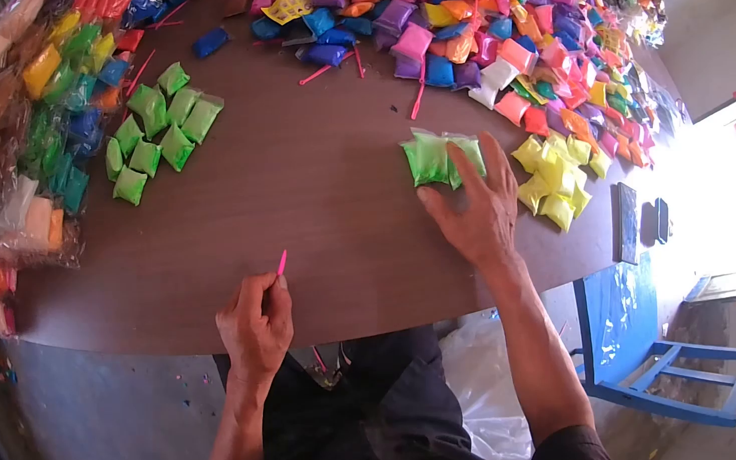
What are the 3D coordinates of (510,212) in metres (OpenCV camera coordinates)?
(0.174, -0.021, 0.348)

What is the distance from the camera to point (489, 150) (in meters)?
0.354

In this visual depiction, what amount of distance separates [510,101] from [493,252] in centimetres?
28.0

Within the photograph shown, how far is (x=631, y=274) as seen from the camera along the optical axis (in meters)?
0.664

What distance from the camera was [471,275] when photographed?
0.396 metres

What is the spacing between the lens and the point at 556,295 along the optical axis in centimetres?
110.8

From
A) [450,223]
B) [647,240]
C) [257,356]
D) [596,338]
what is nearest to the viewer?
[257,356]

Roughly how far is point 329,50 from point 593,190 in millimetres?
534

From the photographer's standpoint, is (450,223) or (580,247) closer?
(450,223)

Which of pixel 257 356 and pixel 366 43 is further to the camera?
pixel 366 43

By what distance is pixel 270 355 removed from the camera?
303mm

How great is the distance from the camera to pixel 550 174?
0.407 meters

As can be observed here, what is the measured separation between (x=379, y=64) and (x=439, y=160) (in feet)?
0.658

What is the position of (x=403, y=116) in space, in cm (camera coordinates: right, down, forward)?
(4.9, -16.6, 42.8)

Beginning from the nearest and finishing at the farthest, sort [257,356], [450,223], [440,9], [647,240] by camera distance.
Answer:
1. [257,356]
2. [450,223]
3. [440,9]
4. [647,240]

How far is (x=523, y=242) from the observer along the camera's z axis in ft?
1.383

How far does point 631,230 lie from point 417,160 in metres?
0.471

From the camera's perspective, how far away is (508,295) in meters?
0.330

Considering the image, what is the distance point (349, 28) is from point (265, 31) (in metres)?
0.145

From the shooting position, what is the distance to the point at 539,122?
436mm

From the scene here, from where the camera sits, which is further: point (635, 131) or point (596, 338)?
point (596, 338)

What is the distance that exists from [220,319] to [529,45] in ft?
2.060

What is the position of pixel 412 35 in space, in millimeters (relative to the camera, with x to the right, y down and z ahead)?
(61, -304, 408)
